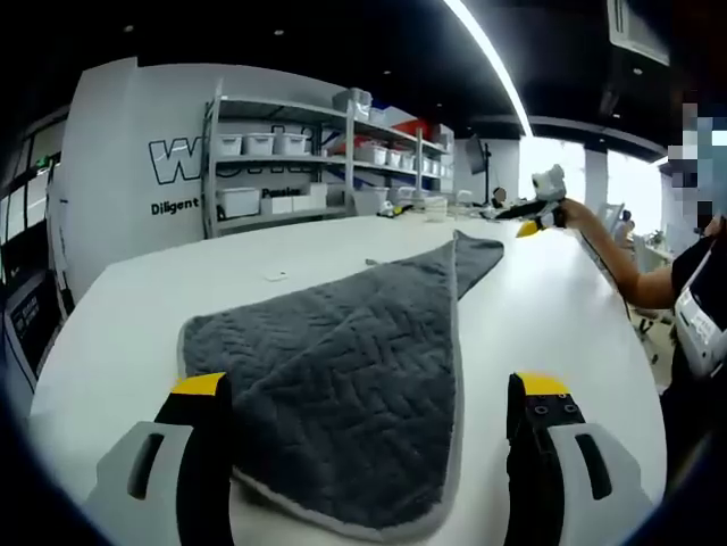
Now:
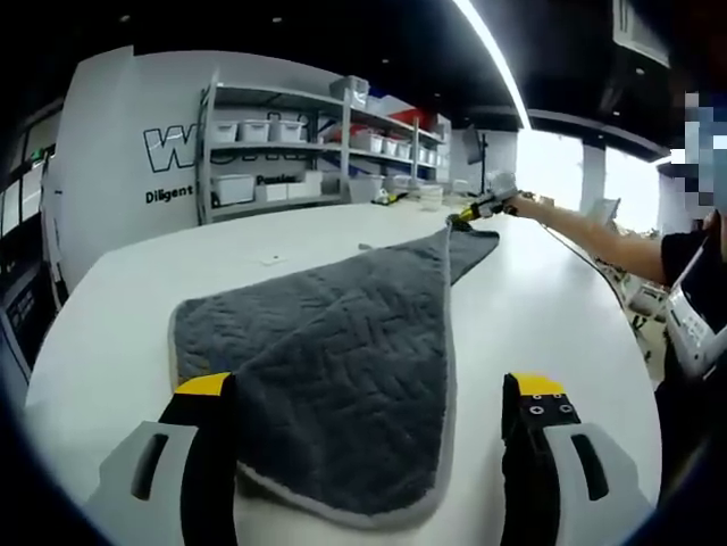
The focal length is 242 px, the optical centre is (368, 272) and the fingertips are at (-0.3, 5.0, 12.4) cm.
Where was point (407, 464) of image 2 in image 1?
[415, 480]
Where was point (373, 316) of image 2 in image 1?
[380, 335]
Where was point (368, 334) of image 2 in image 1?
[377, 353]
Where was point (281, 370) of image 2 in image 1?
[291, 390]
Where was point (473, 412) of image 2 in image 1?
[480, 424]
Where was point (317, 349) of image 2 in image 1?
[325, 369]
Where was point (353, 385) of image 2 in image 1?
[362, 404]
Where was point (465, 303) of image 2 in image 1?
[471, 316]
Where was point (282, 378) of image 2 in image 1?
[291, 397]
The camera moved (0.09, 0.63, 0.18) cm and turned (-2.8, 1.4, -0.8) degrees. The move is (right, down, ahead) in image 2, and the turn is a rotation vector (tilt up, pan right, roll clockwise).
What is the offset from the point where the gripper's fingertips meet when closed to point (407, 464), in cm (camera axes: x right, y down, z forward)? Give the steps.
Match in image 1: (415, 480)
Lens distortion: too large to triangulate
Depth by eye ≈ 9.6 cm
Right of the camera ≈ 2.1 cm
Down from the camera ≈ 10.1 cm
Offset = (right, down, depth) − fingertips = (2.1, 10.1, 9.6) − (-0.3, 5.0, 12.4) = (2.4, 5.1, -2.8) cm
Is that point where the fingertips would close? no
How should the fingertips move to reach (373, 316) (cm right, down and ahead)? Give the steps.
Match in image 1: (380, 335)
Lens distortion: small
With the camera's turn undone = (380, 335) rotated by (2.8, -1.4, 0.8) degrees = (373, 323)
Disparity in y = 323 − 316 = 7 px, too small to triangulate
Depth by eye ≈ 22.9 cm
Right of the camera = (x − centre x) × depth / focal length = (373 − 368) × 22.9 / 242 = 0.5 cm
Down from the camera = (y − centre y) × depth / focal length = (316 − 272) × 22.9 / 242 = 4.2 cm
Offset = (right, down, depth) − fingertips = (0.5, 4.2, 22.9) − (-0.3, 5.0, 12.4) = (0.8, -0.8, 10.5) cm
Is that point where the fingertips would close? no
